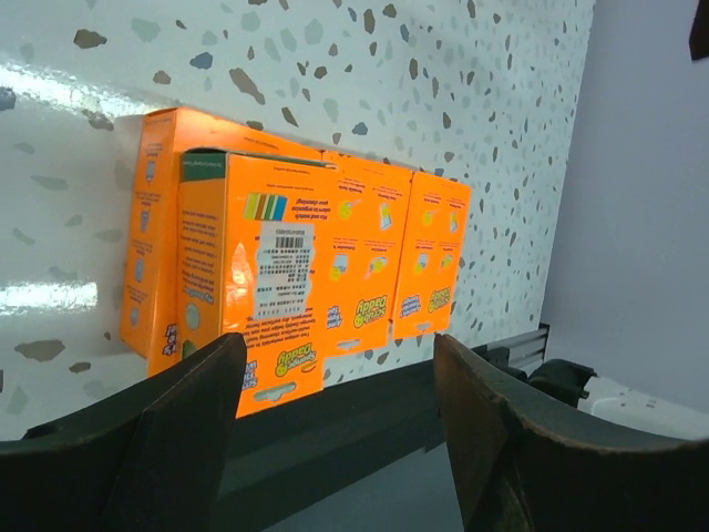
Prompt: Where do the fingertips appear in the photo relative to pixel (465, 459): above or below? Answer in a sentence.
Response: The fingertips appear above pixel (465, 459) in the photo.

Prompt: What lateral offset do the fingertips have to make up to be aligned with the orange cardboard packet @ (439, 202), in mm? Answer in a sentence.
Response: The left/right displacement of the orange cardboard packet @ (439, 202) relative to the tool tip is 82mm right.

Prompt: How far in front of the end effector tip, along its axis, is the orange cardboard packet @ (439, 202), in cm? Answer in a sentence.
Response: The orange cardboard packet @ (439, 202) lies ahead of the gripper tips, along the gripper axis, by 23.5cm.

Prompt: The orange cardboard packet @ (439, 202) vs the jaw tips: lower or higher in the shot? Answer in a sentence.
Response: The orange cardboard packet @ (439, 202) is higher in the shot.

